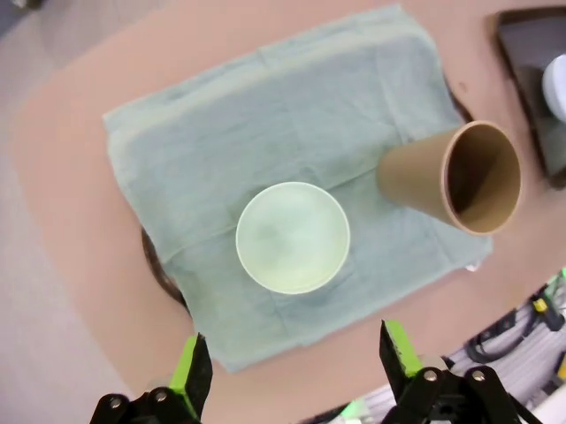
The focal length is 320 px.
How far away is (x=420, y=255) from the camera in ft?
1.249

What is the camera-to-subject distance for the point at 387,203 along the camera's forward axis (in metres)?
0.363

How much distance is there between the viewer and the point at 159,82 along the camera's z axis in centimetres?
32.2

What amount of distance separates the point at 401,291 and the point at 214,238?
0.792ft

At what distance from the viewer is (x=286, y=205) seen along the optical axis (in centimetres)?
33.9

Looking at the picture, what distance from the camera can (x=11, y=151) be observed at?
30.1cm

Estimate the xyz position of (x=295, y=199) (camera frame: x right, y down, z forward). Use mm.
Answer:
(18, -21, 338)

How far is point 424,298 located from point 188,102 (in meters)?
0.385

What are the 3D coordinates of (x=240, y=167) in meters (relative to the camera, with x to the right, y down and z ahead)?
(-0.042, -0.055, 0.339)

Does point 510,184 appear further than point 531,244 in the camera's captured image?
No

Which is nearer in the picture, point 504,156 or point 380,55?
point 504,156

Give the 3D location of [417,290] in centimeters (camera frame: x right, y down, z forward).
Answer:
(18.5, 9.5, 39.2)

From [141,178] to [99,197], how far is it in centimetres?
6.1

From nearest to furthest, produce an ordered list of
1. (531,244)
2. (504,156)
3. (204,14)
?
1. (504,156)
2. (204,14)
3. (531,244)

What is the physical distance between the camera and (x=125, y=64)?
12.24 inches

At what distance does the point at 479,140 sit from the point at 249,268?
25.4 cm

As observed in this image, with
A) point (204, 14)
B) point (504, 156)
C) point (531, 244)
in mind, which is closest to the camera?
point (504, 156)

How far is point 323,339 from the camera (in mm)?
404

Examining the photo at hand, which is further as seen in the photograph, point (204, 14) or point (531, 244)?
point (531, 244)

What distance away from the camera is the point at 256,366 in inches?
15.63

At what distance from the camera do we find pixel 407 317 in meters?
0.400

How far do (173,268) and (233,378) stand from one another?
0.584 feet

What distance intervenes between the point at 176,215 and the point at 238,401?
0.278 metres
